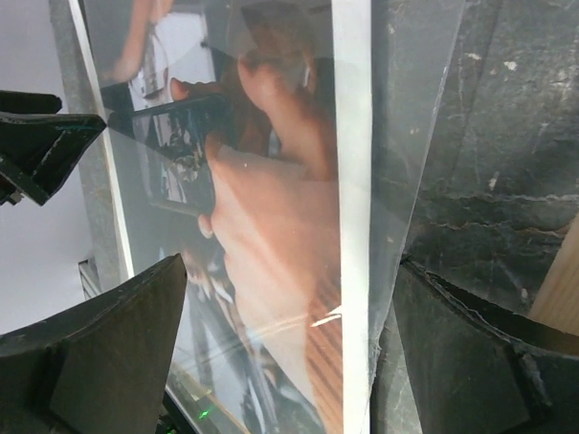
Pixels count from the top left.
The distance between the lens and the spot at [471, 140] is 12 cm.
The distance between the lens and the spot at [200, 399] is 36 cm.
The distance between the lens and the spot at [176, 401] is 42 cm.
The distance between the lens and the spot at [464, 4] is 11 cm.
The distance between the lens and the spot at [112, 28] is 29 cm.
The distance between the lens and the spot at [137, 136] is 30 cm.
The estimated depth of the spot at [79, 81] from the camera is 38 cm.
